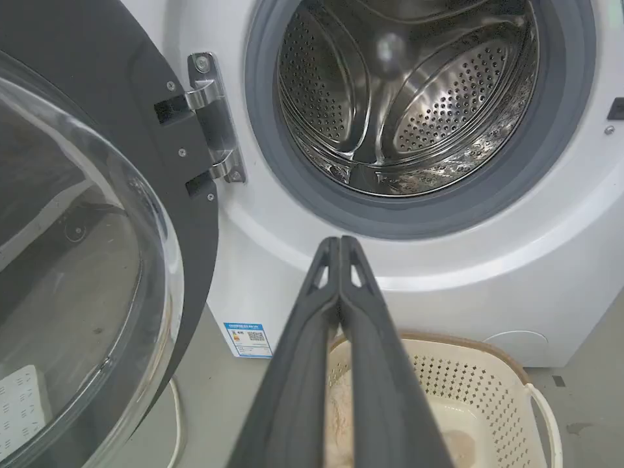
Question: Who's farther from the camera here, the surface at (x=122, y=268) or the surface at (x=355, y=99)?
A. the surface at (x=122, y=268) B. the surface at (x=355, y=99)
Answer: B. the surface at (x=355, y=99)

Question: Who's farther from the camera here, the surface at (x=232, y=90) or the surface at (x=144, y=127)?
A. the surface at (x=232, y=90) B. the surface at (x=144, y=127)
Answer: A. the surface at (x=232, y=90)

Question: Who's farther from the camera here, the surface at (x=601, y=214) or the surface at (x=614, y=31)?
A. the surface at (x=614, y=31) B. the surface at (x=601, y=214)
Answer: B. the surface at (x=601, y=214)

Question: What distance separates the surface at (x=55, y=350) from the camera?
A. 467 mm B. 97 mm C. 276 mm D. 163 mm
Answer: C. 276 mm

Question: how far apart the surface at (x=601, y=214) and the surface at (x=144, y=127)
A. 464 mm B. 1010 mm
Answer: A. 464 mm

